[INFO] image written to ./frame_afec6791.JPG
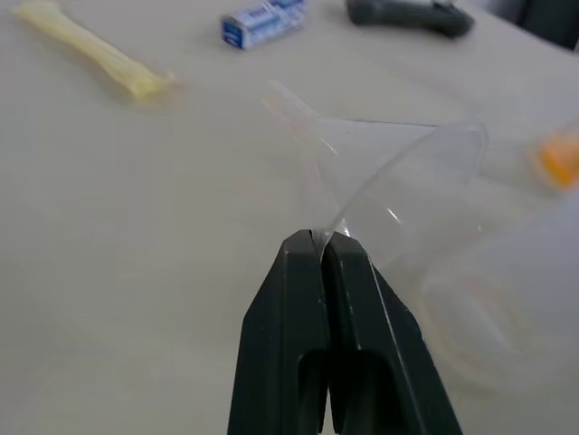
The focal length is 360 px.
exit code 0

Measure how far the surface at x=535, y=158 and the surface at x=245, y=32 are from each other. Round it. 0.37m
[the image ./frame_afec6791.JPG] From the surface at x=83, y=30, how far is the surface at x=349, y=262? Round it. 0.43m
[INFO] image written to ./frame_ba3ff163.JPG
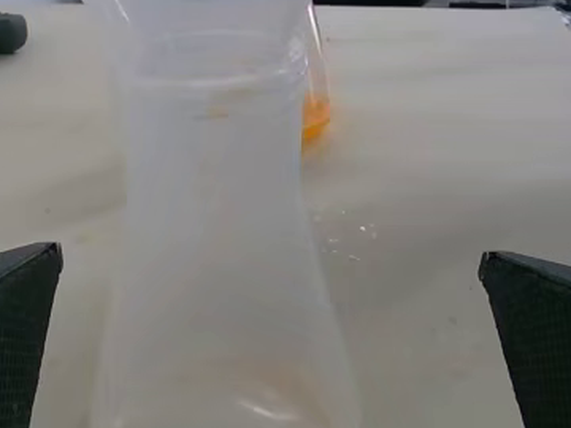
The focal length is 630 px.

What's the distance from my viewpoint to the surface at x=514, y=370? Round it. 0.10m
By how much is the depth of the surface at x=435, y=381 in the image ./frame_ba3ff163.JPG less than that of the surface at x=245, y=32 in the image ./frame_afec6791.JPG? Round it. 0.21m
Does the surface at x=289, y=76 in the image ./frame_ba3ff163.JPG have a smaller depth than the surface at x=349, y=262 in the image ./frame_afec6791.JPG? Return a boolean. False
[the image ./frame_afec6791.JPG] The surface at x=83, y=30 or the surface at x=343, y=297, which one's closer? The surface at x=343, y=297
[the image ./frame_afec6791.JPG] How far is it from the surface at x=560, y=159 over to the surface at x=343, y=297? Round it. 0.43m
